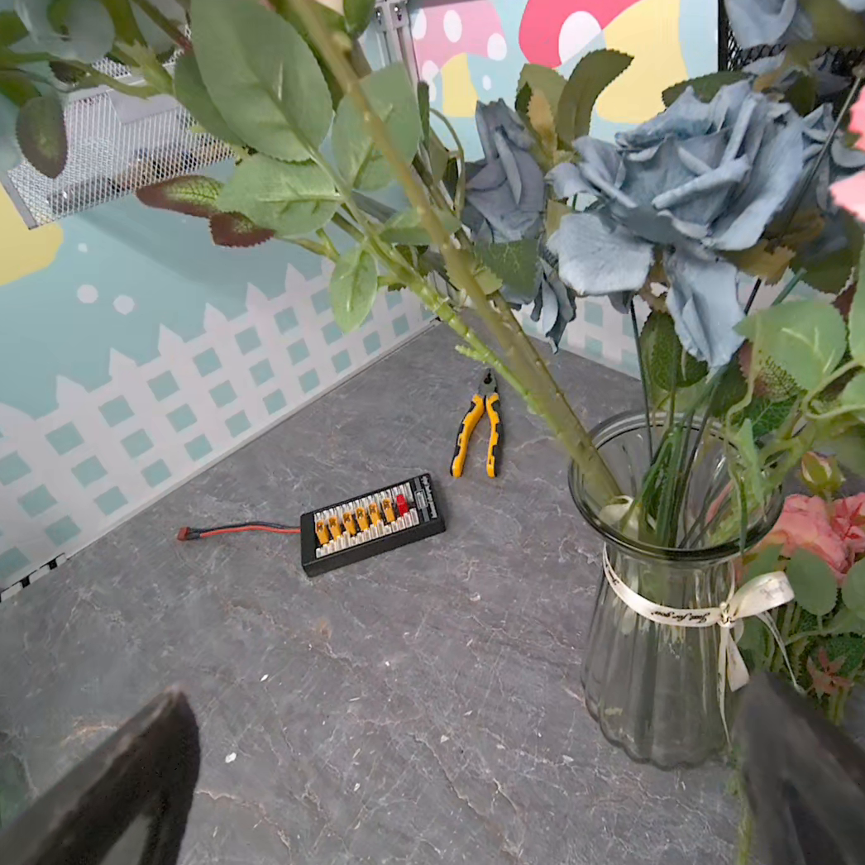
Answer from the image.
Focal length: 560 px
Is the ribbon @ (770, 590) located at a straight-line distance greater than 110 mm from the gripper's fingertips? yes
what move in the camera's directions, left/right, up/down and forward/back, gets the ribbon @ (770, 590) to where the vase @ (660, 700) is? left 28 mm; down 81 mm; forward 67 mm
